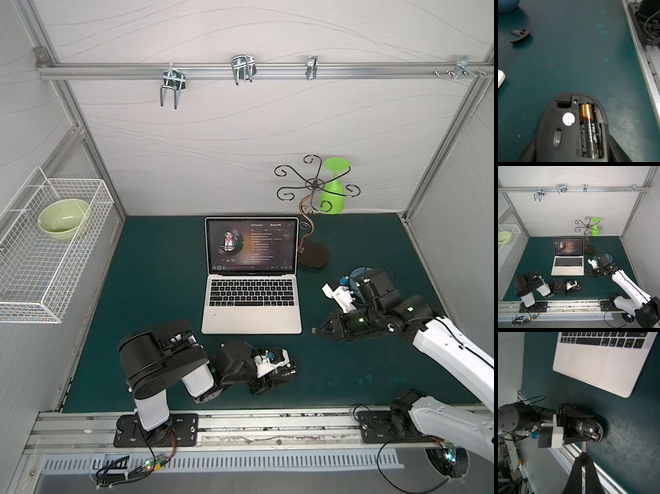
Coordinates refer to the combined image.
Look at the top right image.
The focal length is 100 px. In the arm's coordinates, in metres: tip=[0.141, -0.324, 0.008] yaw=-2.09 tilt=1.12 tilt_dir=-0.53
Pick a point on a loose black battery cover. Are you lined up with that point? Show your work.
Loose black battery cover: at (520, 35)
Where the gripper would land, going straight down: (573, 140)
Offset right in the image ≈ -0.108 m
Offset up in the image ≈ 0.183 m
Image right, in the arm's axes = (cos(yaw), sin(yaw)) = (cos(-2.09), sin(-2.09)) = (-0.496, -0.868)
Image up, in the arm's axes = (-sin(yaw), cos(yaw)) = (0.868, -0.496)
Move = offset right × image right + offset up × image up = -0.108 × (-0.496, -0.868) + 0.183 × (0.868, -0.496) = (0.212, 0.003) m
New position = tip + move = (0.141, -0.324) + (0.212, 0.003) = (0.353, -0.321) m
Length of the move = √(0.212² + 0.003²) = 0.212 m
Lined up (within 0.02 m)? 0.212 ≥ 0.02, so no
